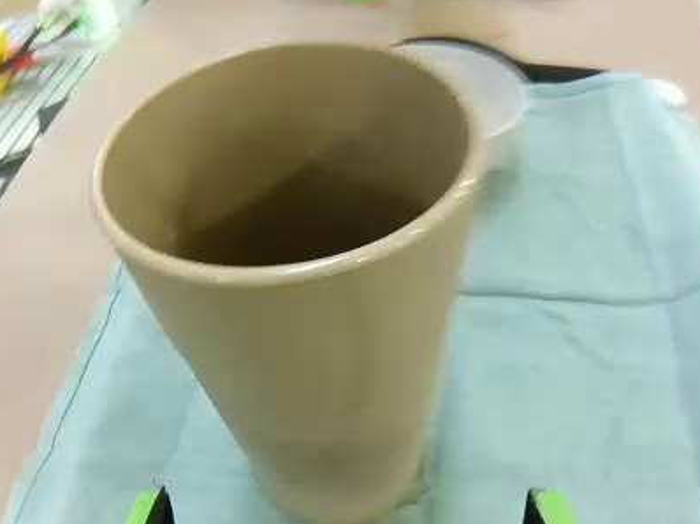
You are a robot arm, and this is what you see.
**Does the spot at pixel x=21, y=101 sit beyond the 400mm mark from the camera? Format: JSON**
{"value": true}

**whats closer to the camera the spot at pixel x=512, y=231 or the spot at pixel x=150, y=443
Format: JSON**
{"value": "spot at pixel x=150, y=443"}

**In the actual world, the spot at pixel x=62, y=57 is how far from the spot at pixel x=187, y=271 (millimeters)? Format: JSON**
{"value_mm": 926}

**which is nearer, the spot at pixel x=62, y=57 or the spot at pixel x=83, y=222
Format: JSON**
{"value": "spot at pixel x=83, y=222"}

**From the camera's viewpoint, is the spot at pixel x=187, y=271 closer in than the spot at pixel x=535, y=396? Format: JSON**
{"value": true}

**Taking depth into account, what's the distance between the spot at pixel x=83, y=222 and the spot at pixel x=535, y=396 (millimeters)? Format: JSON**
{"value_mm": 289}

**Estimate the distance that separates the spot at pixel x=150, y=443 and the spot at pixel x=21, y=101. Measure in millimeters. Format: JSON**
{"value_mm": 737}

